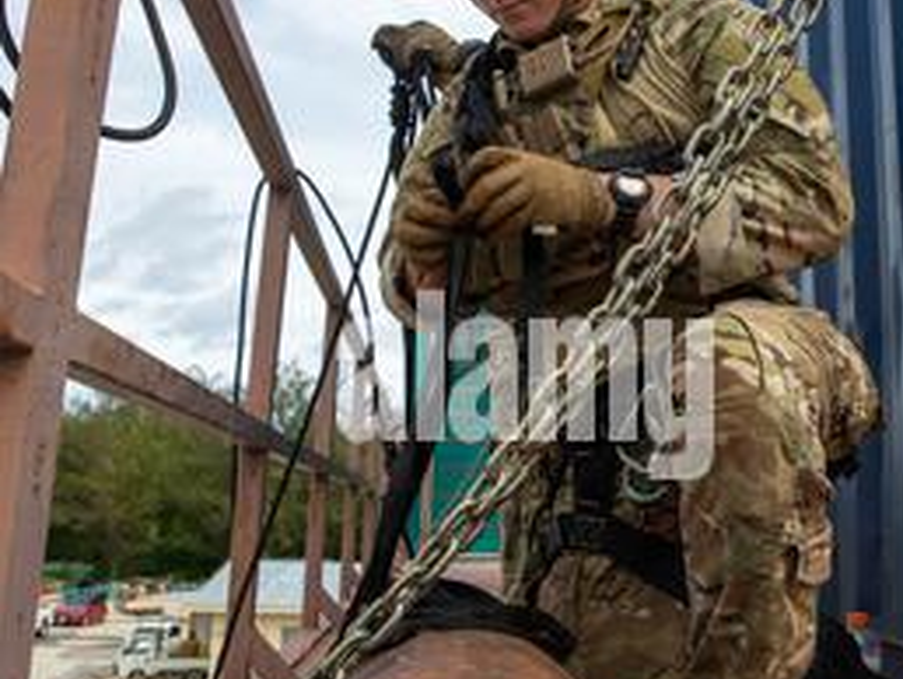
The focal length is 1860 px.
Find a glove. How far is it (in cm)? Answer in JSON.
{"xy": [533, 197], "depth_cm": 214.2}
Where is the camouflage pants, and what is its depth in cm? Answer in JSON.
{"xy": [736, 572], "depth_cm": 206.5}
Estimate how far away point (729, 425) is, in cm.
207.7
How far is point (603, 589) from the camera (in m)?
2.557
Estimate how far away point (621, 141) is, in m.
2.504
